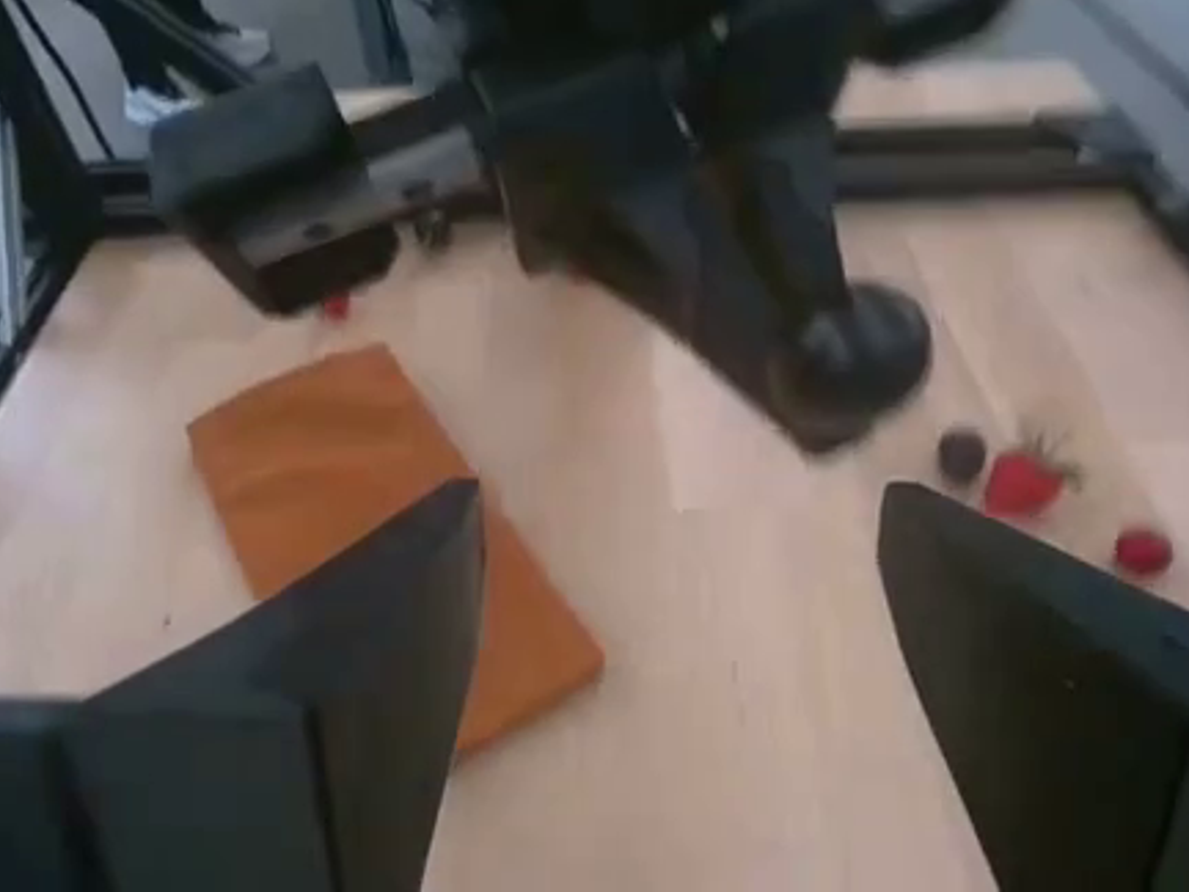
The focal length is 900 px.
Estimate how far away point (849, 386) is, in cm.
14.8
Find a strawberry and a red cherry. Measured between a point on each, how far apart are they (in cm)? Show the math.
Strawberry: at (1025, 480), depth ≈ 41.6 cm
Red cherry: at (1143, 546), depth ≈ 39.5 cm
Offset across the image ≈ 5.1 cm
Depth offset = 41.6 - 39.5 = 2.1 cm
Straight-line distance = √(offset across the image² + depth offset²) = √(5.1² + 2.1²) = 5.5 cm
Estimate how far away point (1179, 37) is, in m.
2.515
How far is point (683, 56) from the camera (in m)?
0.166
